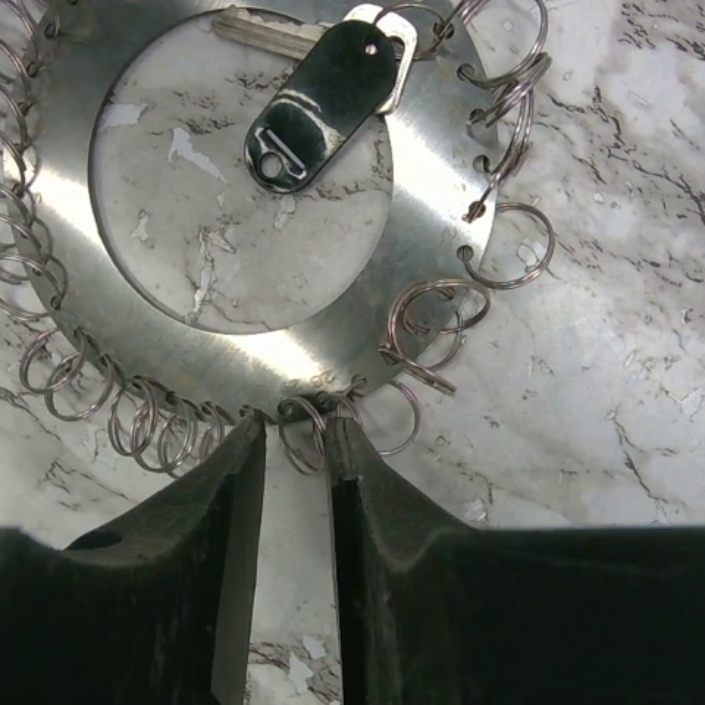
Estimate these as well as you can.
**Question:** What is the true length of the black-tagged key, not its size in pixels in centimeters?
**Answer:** around 5cm

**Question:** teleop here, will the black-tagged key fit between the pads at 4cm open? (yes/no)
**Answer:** yes

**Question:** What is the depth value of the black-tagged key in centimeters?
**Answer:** around 15cm

